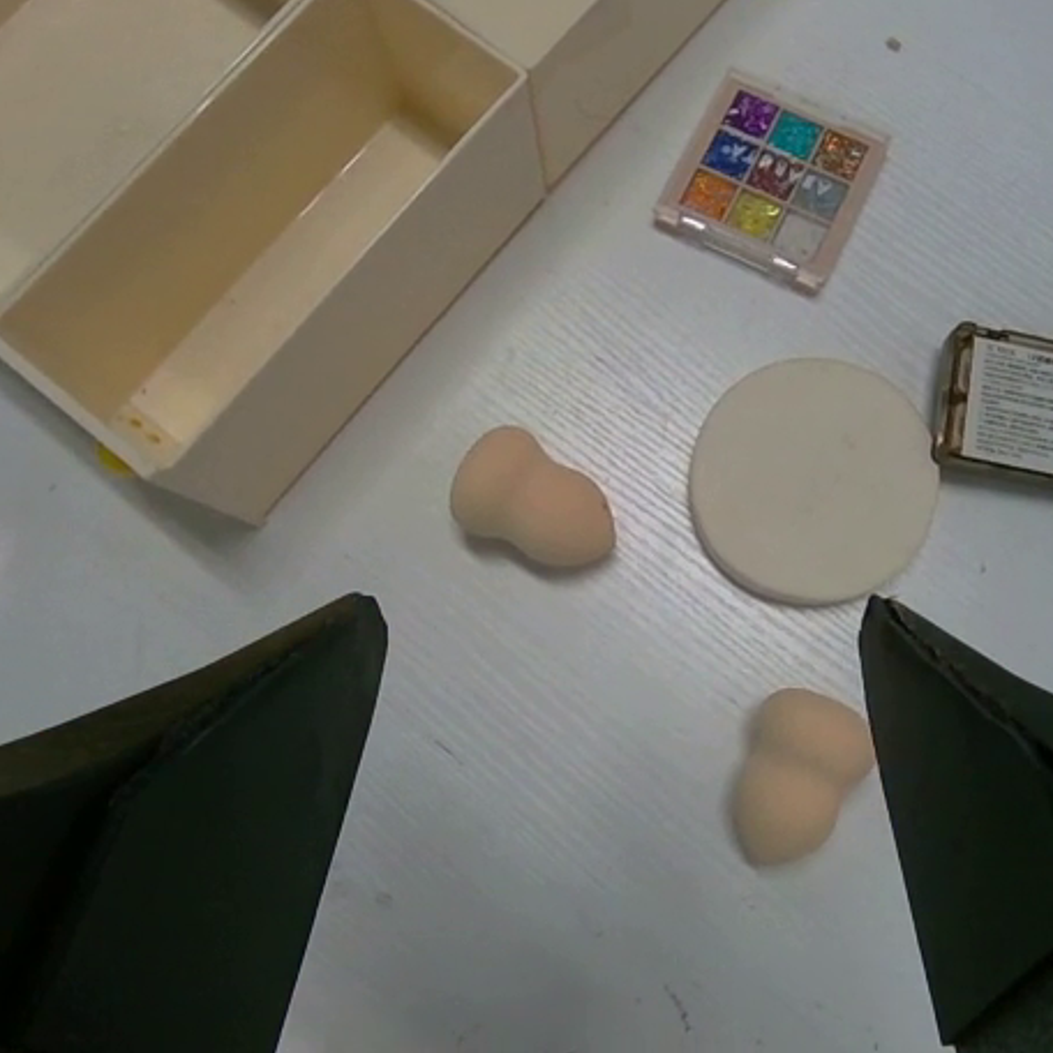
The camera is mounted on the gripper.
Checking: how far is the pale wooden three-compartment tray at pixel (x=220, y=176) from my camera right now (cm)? 29.9 cm, roughly.
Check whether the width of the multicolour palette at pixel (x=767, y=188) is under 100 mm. Yes.
